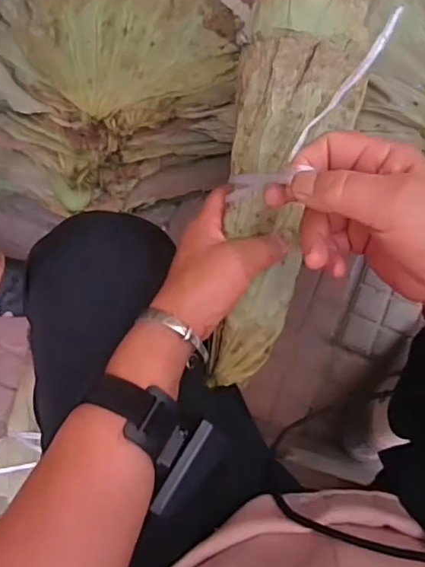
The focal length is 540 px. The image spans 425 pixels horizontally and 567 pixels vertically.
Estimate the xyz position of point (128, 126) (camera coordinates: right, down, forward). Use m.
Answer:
(-0.119, -0.224, 0.751)

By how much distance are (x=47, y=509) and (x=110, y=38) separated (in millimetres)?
704

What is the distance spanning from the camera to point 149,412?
33.2 cm

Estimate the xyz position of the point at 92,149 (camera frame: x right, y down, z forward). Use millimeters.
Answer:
(-171, -194, 762)

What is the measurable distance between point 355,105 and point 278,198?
136 mm

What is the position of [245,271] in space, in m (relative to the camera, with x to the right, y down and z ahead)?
(0.023, -0.010, 0.372)

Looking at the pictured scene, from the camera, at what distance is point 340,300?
83.9 cm

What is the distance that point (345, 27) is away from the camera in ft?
1.197

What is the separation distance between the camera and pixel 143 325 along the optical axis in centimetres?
35.7

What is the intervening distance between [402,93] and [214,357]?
31.3cm

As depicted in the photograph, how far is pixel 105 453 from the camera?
316mm

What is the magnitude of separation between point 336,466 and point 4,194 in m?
0.659

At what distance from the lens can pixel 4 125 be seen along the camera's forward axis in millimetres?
792

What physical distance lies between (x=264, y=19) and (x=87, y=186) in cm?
50.2

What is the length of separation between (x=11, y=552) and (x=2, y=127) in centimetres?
66.1

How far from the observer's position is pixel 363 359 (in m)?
0.825

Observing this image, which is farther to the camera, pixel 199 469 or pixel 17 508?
pixel 199 469

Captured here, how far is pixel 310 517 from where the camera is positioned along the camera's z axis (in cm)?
36.1

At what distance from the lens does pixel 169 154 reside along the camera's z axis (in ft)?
2.645
